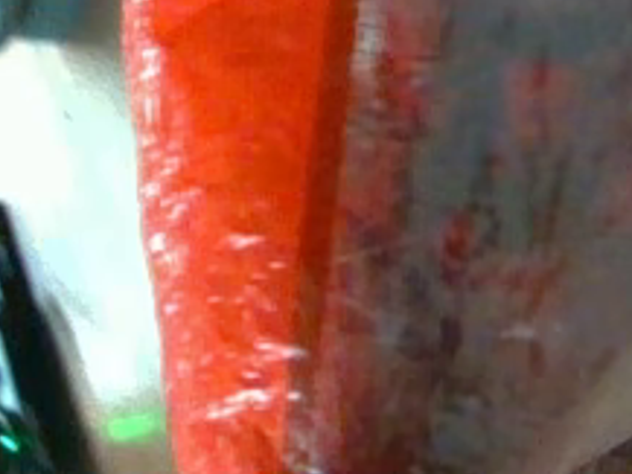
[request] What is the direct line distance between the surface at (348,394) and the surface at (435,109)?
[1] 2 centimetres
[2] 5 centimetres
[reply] 1
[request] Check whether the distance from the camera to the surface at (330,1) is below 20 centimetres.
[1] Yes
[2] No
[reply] 1
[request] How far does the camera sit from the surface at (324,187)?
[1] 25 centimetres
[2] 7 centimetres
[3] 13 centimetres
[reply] 2
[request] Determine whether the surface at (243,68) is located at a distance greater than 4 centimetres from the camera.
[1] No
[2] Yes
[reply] 2
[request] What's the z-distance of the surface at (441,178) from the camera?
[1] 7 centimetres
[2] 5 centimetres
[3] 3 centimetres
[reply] 1
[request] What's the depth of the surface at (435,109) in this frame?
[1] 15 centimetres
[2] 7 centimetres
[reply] 2
